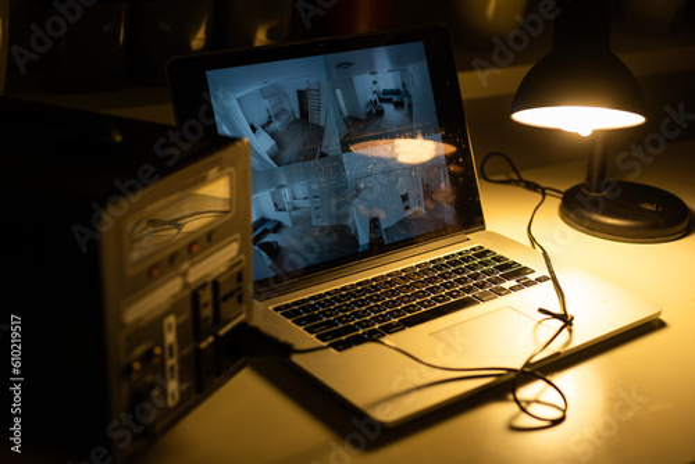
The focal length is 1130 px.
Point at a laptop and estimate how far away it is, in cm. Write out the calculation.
Location: (381, 222)
Opposite edges: (239, 52), (506, 377)
Apparent size = sqrt((506 - 239)^2 + (377 - 52)^2) = 421 px
True size: about 42.6 cm
Distance = focal length * true size / apparent size = 1130 * 42.6 / 421 = 114.3 cm
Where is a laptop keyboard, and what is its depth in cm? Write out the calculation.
Location: (409, 296)
Opposite edges: (287, 318), (548, 277)
Apparent size = sqrt((548 - 287)^2 + (318 - 277)^2) = 264 px
True size: about 26.1 cm
Distance = focal length * true size / apparent size = 1130 * 26.1 / 264 = 111.7 cm
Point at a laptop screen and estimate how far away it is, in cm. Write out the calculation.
Location: (345, 154)
Opposite edges: (214, 113), (476, 196)
Apparent size = sqrt((476 - 214)^2 + (196 - 113)^2) = 275 px
True size: about 28.5 cm
Distance = focal length * true size / apparent size = 1130 * 28.5 / 275 = 117.1 cm
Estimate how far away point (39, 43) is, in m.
1.158
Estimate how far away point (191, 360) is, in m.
0.934
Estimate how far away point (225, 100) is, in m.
1.103
